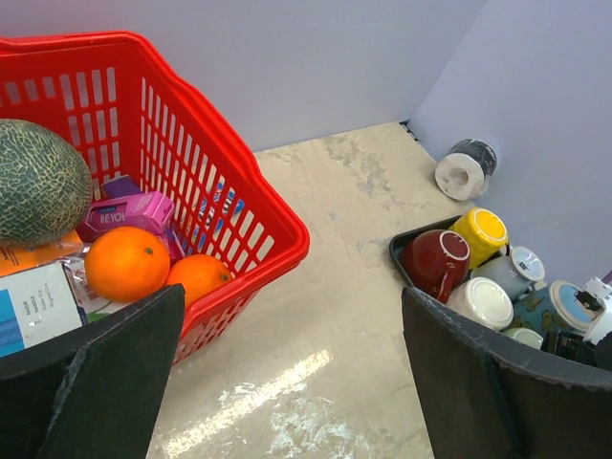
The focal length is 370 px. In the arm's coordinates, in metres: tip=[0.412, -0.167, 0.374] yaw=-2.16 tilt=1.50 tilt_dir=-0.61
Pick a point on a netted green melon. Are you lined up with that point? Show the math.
Netted green melon: at (38, 182)
Where the gripper would land if it went straight down: (214, 438)
Error right in the image ≈ -0.190 m
Error up in the image ≈ 0.158 m
Image right, in the arm's axes = (cos(yaw), sin(yaw)) = (cos(-2.16), sin(-2.16)) = (-0.556, -0.831)
Image up, in the arm's axes = (-sin(yaw), cos(yaw)) = (0.831, -0.556)
Move = error right × image right + error up × image up = -0.190 × (-0.556, -0.831) + 0.158 × (0.831, -0.556) = (0.237, 0.070) m
Target = tip + move = (0.412, -0.167) + (0.237, 0.070) = (0.649, -0.097) m
Distance to move = √(0.237² + 0.070²) = 0.247 m
Lined up (within 0.02 m)? 0.247 ≥ 0.02, so no
